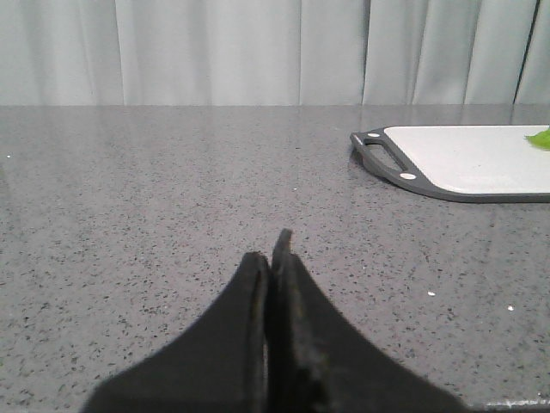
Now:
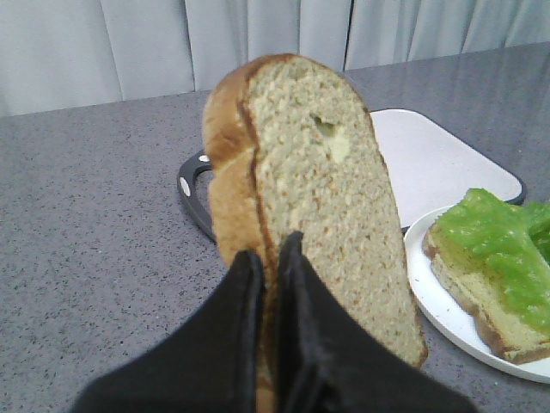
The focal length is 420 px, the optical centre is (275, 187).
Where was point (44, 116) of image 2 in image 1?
[237, 108]
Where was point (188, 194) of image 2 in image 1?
[361, 144]
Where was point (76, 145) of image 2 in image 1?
[261, 123]
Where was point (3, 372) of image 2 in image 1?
[207, 217]
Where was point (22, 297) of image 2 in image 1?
[222, 185]
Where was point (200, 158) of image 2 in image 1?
[369, 134]
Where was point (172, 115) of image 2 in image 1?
[341, 115]
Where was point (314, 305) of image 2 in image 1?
on the gripper
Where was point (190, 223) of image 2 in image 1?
[359, 168]
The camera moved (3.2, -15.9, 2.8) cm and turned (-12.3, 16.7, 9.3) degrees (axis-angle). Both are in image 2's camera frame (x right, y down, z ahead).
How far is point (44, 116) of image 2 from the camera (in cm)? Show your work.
In image 1: (237, 108)
Lens distortion: small
Without the rotation = (237, 108) rotated by (12.3, -16.7, -9.3) degrees = (76, 18)
Disparity in y = 18 - 116 = -98 px
Pixels from centre = 18 - 187 = -169 px
Depth = (focal length × move down - pixels from centre × move ahead) / disparity = (420 × (-15.9) - (-169) × 2.8) / (-98) = (-6678 - (-473.2)) / (-98) = -6204.8 / (-98) = 63.3 cm
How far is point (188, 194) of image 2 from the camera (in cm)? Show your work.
In image 1: (361, 144)
Lens distortion: small
Without the rotation = (361, 144) rotated by (12.3, -16.7, -9.3) degrees = (223, 47)
Disparity in y = 47 - 194 = -147 px
Pixels from centre = 47 - 187 = -140 px
Depth = (focal length × move down - pixels from centre × move ahead) / disparity = (420 × (-15.9) - (-140) × 2.8) / (-147) = (-6678 - (-392)) / (-147) = -6286 / (-147) = 42.8 cm
